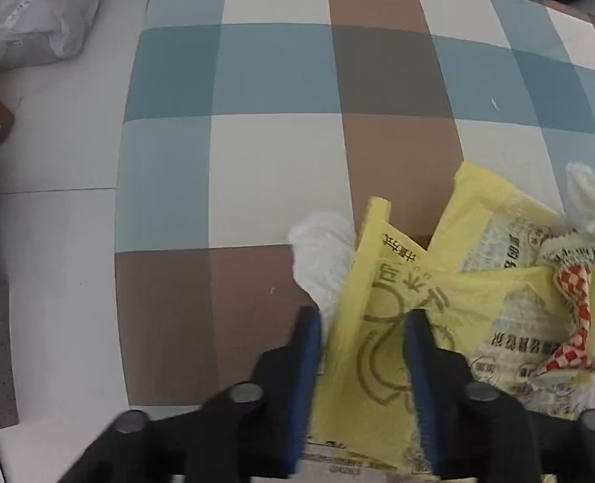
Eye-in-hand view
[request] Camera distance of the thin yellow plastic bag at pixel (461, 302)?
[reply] I'd estimate 12.4 cm.
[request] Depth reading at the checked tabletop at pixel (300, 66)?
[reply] Close to 18.3 cm.
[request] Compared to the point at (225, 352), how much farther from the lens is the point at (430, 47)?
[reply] Estimated 4.9 cm.
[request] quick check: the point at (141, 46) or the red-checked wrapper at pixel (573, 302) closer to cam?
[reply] The red-checked wrapper at pixel (573, 302), by the look of it.
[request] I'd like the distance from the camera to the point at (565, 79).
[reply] Looks like 20.3 cm.
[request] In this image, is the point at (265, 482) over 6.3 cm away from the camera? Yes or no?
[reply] Yes.
